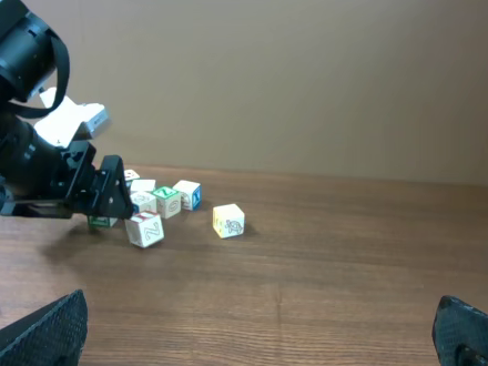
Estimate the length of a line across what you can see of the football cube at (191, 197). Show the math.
Physical size ≈ 4.0 cm
Edges: (184, 181), (196, 207)
Size in the image = sqrt((196 - 184)^2 + (207 - 181)^2) = 29 px
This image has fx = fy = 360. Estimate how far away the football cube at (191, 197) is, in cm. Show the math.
Depth = focal length * physical size / size in the image = 360 * 4.0 / 29 = 49.7 cm
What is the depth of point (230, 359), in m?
0.290
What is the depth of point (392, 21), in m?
0.554
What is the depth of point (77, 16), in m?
0.530
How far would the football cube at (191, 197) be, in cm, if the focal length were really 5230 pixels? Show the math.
Depth = focal length * physical size / size in the image = 5230 * 4.0 / 29 = 721.4 cm
